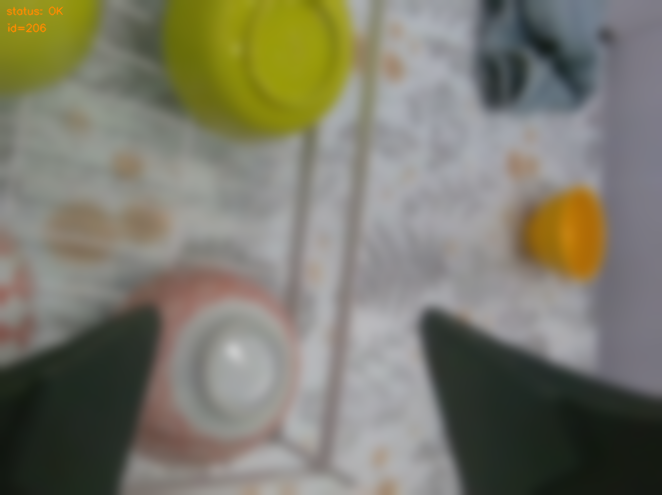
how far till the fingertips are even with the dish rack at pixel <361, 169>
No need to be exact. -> Approx. 0.13 m
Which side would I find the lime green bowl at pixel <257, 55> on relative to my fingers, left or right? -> Left
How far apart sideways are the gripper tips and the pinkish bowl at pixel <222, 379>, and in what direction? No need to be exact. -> Left 0.03 m
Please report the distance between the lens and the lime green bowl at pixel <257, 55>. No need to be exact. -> Approx. 0.23 m
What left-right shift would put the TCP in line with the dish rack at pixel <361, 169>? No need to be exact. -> Right 0.04 m
